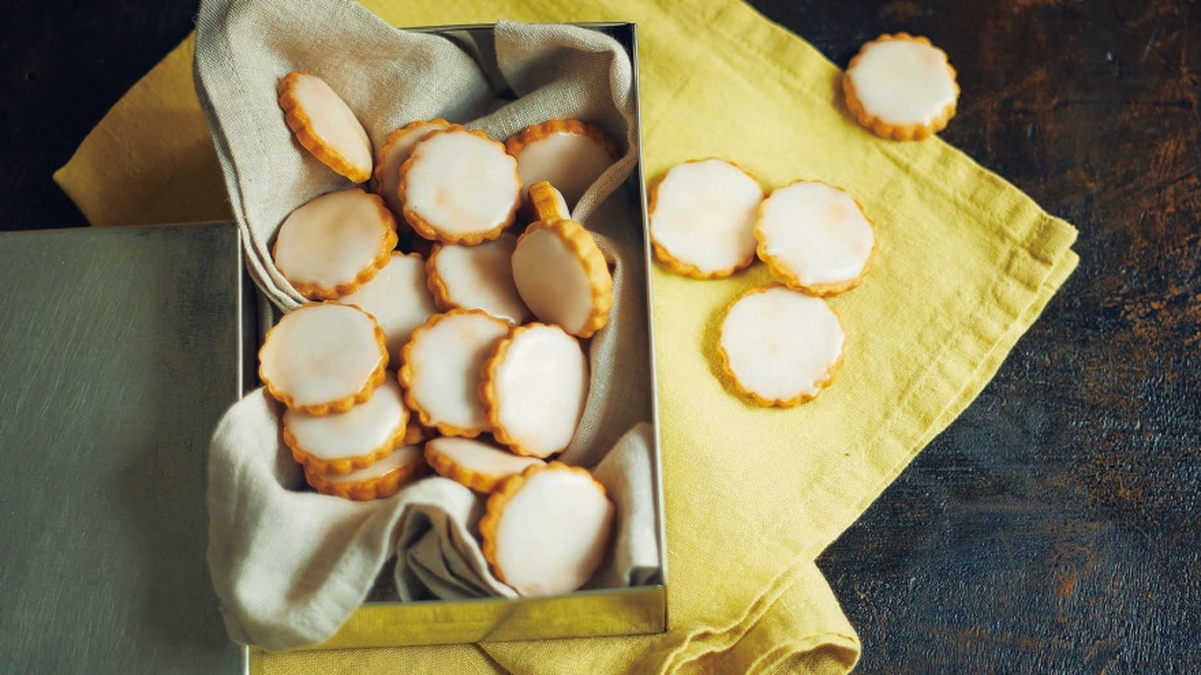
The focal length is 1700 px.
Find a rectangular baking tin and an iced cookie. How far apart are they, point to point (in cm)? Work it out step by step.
Rectangular baking tin: at (547, 607), depth ≈ 63.2 cm
Iced cookie: at (564, 276), depth ≈ 66.6 cm
Offset across the image ≈ 12.5 cm
Depth offset = 66.6 - 63.2 = 3.4 cm
Distance = √(offset across the image² + depth offset²) = √(12.5² + 3.4²) = 13.0 cm
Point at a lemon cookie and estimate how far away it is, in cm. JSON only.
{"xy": [535, 389], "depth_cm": 66.5}
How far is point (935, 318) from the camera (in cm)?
74.2
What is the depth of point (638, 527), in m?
0.64
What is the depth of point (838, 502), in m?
0.71
